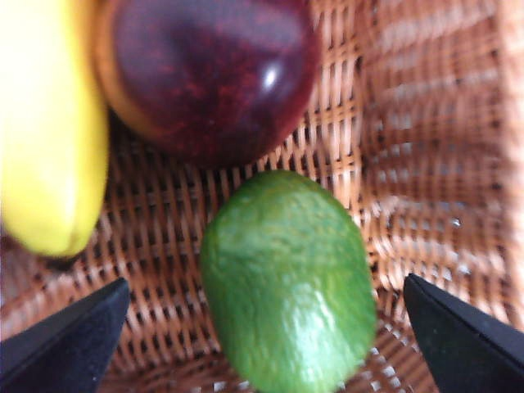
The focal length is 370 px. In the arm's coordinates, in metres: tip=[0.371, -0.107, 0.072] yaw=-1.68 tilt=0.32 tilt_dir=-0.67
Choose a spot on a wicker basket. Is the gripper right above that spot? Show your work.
Wicker basket: at (434, 147)
Spot straight below the gripper: (271, 286)
Offset right in the image ≈ 0.065 m
Offset up in the image ≈ 0.046 m
Image right, in the arm's axes = (cos(yaw), sin(yaw)) = (cos(-1.68), sin(-1.68)) = (-0.109, -0.994)
Image up, in the arm's axes = (-sin(yaw), cos(yaw)) = (0.994, -0.109)
Move = offset right · image right + offset up · image up = 0.065 · (-0.109, -0.994) + 0.046 · (0.994, -0.109) = (0.039, -0.070) m
Goal = tip + move = (0.371, -0.107) + (0.039, -0.070) = (0.410, -0.177) m
Distance to move = √(0.039² + (-0.070)²) = 0.080 m
Lined up (within 0.02 m)? 0.080 ≥ 0.02, so no
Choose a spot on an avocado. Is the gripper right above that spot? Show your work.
Avocado: at (286, 279)
Spot straight below the gripper: (271, 286)
Offset right in the image ≈ 0.000 m
Offset up in the image ≈ 0.010 m
Image right, in the arm's axes = (cos(yaw), sin(yaw)) = (cos(-1.68), sin(-1.68)) = (-0.109, -0.994)
Image up, in the arm's axes = (-sin(yaw), cos(yaw)) = (0.994, -0.109)
Move = offset right · image right + offset up · image up = 0.000 · (-0.109, -0.994) + 0.010 · (0.994, -0.109) = (0.010, -0.001) m
Goal = tip + move = (0.371, -0.107) + (0.010, -0.001) = (0.381, -0.108) m
Distance to move = √(0.010² + (-0.001)²) = 0.010 m
Lined up (within 0.02 m)? 0.010 < 0.02, so yes
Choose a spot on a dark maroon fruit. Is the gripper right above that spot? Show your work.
Dark maroon fruit: at (214, 74)
Spot straight below the gripper: (271, 286)
Offset right in the image ≈ -0.018 m
Offset up in the image ≈ 0.064 m
Image right, in the arm's axes = (cos(yaw), sin(yaw)) = (cos(-1.68), sin(-1.68)) = (-0.109, -0.994)
Image up, in the arm's axes = (-sin(yaw), cos(yaw)) = (0.994, -0.109)
Move = offset right · image right + offset up · image up = -0.018 · (-0.109, -0.994) + 0.064 · (0.994, -0.109) = (0.066, 0.011) m
Goal = tip + move = (0.371, -0.107) + (0.066, 0.011) = (0.437, -0.096) m
Distance to move = √(0.066² + 0.011²) = 0.067 m
Lined up (within 0.02 m)? 0.067 ≥ 0.02, so no
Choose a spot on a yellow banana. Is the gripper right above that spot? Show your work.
Yellow banana: at (49, 123)
Spot straight below the gripper: (271, 286)
Offset right in the image ≈ -0.064 m
Offset up in the image ≈ 0.052 m
Image right, in the arm's axes = (cos(yaw), sin(yaw)) = (cos(-1.68), sin(-1.68)) = (-0.109, -0.994)
Image up, in the arm's axes = (-sin(yaw), cos(yaw)) = (0.994, -0.109)
Move = offset right · image right + offset up · image up = -0.064 · (-0.109, -0.994) + 0.052 · (0.994, -0.109) = (0.059, 0.058) m
Goal = tip + move = (0.371, -0.107) + (0.059, 0.058) = (0.430, -0.049) m
Distance to move = √(0.059² + 0.058²) = 0.083 m
Lined up (within 0.02 m)? 0.083 ≥ 0.02, so no
